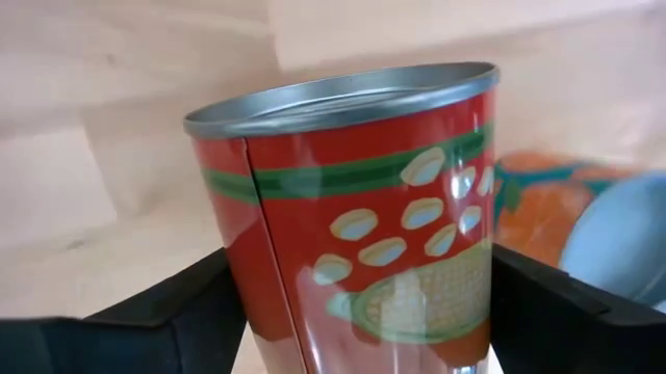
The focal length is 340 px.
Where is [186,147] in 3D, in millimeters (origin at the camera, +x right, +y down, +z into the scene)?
(-59, -17, 138)

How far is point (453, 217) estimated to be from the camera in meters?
0.062

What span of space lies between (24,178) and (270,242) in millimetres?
127

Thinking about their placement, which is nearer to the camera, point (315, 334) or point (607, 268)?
point (315, 334)

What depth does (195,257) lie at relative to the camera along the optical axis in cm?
15.0

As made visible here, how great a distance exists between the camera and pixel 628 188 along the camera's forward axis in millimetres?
120

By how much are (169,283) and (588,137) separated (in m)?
0.202

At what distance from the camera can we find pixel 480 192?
2.62 inches

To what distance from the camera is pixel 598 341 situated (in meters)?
0.058

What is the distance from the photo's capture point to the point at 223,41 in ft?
0.429

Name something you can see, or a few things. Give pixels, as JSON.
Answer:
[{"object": "green band", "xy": [331, 179]}]

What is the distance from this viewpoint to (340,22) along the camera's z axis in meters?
0.137

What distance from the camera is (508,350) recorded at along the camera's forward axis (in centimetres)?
8.3

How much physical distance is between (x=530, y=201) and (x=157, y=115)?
0.515ft

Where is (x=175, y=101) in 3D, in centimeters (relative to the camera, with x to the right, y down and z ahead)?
(-6.1, -3.4, 13.3)

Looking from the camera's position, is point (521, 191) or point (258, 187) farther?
point (521, 191)

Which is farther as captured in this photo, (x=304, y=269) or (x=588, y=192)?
(x=588, y=192)
